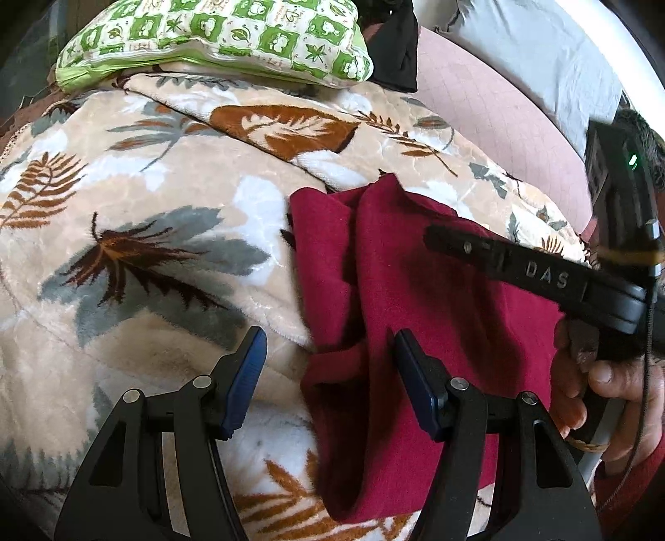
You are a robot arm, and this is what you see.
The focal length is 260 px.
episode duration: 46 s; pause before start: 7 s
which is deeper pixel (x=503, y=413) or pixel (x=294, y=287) pixel (x=294, y=287)
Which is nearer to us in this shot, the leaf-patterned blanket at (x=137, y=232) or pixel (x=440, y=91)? leaf-patterned blanket at (x=137, y=232)
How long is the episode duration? The episode duration is 46 s.
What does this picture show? A dark red piece of fabric lies on a leaf-patterned blanket, with black gripper jaws in front of it, a hand holding a black device at the right, and pillows in the background.
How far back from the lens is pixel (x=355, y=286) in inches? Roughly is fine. 6
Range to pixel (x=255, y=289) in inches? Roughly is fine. 6
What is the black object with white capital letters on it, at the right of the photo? It is a black hand-held device marked "DAS".
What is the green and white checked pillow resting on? It is resting on the blanket.
